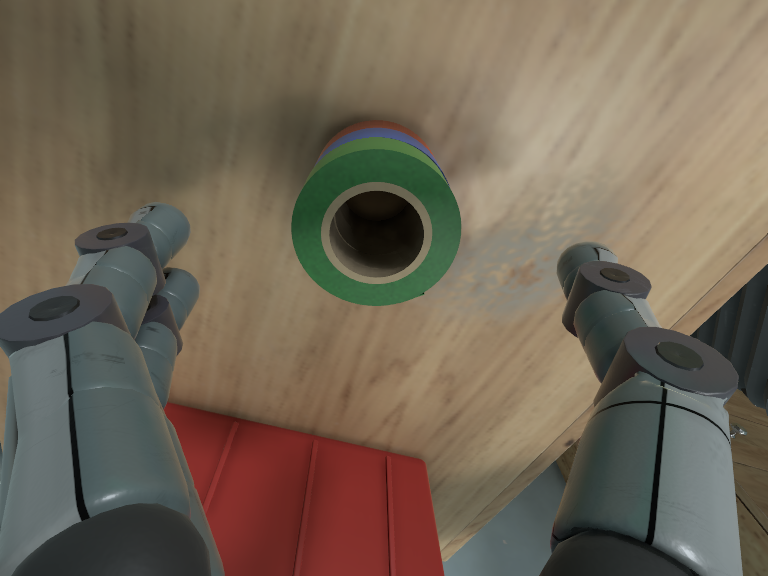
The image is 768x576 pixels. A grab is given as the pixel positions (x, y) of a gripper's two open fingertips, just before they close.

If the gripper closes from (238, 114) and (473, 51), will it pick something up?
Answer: No

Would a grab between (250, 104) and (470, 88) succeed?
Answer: No

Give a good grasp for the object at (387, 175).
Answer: [[280, 209], [472, 203]]

